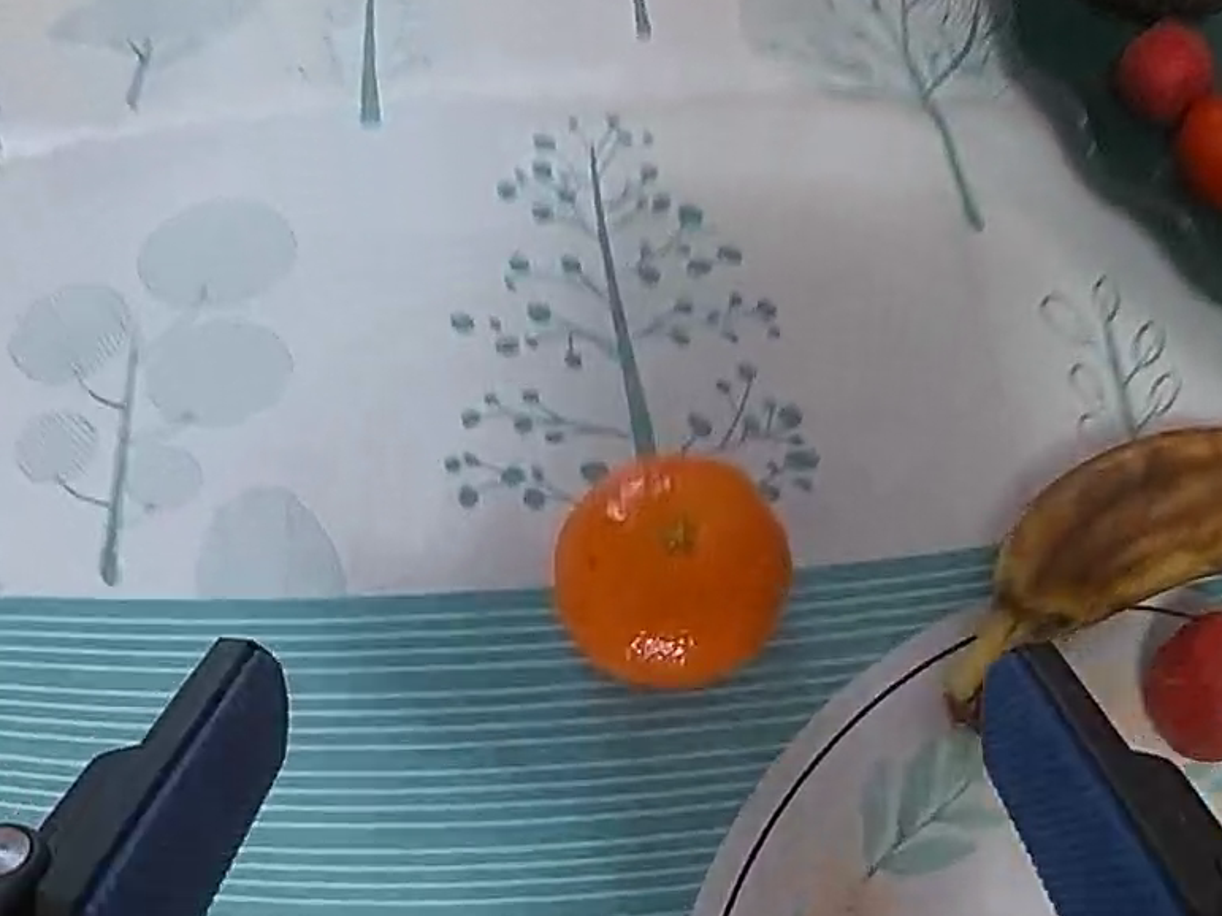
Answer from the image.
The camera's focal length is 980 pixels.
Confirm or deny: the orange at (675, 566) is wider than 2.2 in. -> no
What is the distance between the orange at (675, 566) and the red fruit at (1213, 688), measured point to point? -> 4.8 in
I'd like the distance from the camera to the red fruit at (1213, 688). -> 6.9 in
